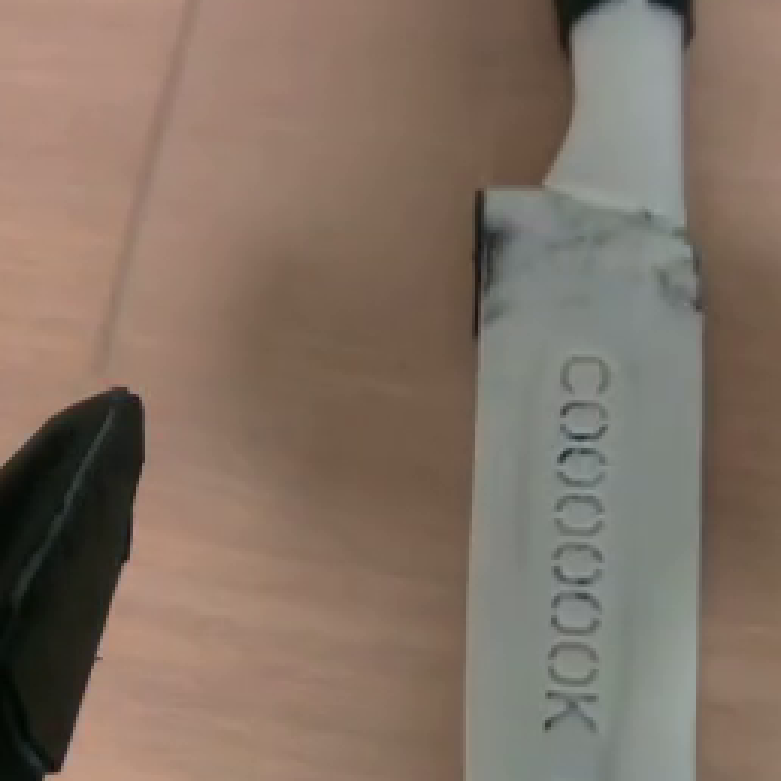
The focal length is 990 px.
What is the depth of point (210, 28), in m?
0.252
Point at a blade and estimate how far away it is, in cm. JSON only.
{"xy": [591, 591], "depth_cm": 19.4}
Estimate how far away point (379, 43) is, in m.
0.247
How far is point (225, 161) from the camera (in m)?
0.242
